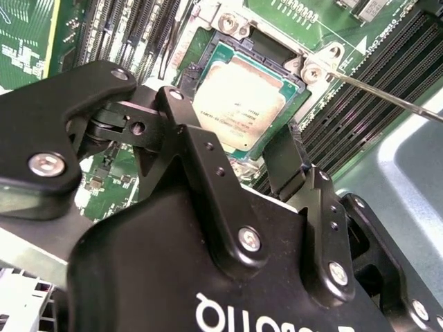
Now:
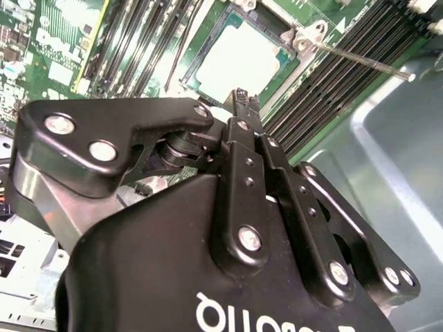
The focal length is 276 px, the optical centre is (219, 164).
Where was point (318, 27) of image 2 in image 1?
[331, 50]
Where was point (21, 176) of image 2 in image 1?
out of view
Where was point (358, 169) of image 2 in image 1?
[393, 223]
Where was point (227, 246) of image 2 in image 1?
on the gripper
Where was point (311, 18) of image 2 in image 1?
[322, 40]
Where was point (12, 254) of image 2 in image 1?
out of view
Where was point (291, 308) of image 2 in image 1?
on the gripper
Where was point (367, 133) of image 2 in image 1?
[400, 174]
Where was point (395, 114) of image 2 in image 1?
[438, 151]
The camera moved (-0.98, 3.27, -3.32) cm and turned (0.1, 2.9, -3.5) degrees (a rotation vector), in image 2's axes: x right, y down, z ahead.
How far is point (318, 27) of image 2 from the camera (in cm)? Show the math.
Match in image 1: (331, 50)
Lens distortion: small
Corrected for the turn = (331, 50) rotated by (-0.1, -2.9, 3.5) degrees = (322, 59)
Shift in y = 59 - 27 = 32 px
Pixels from centre = 59 - 164 = -105 px
Depth = (focal length * move down - pixels from centre * move ahead) / shift = (276 * 3.27 - (-105) * (-3.32)) / 32 = (902.52 - 348.6) / 32 = 553.92 / 32 = 17.3 cm
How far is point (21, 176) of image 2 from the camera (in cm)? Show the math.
Match in image 1: out of view, so can't triangulate
Depth ≈ 7.3 cm
